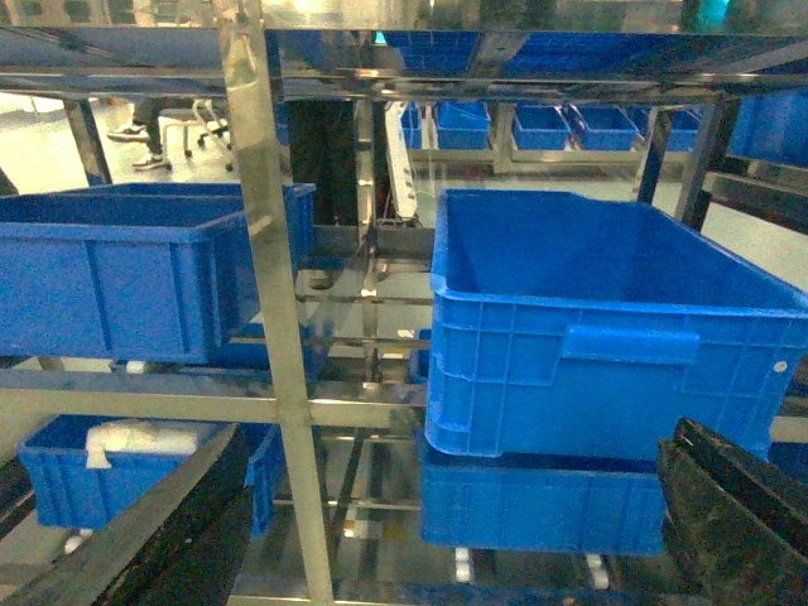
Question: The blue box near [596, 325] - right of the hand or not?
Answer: yes

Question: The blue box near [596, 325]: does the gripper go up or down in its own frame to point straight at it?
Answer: down

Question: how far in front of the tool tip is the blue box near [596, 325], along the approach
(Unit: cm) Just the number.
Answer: 26.9

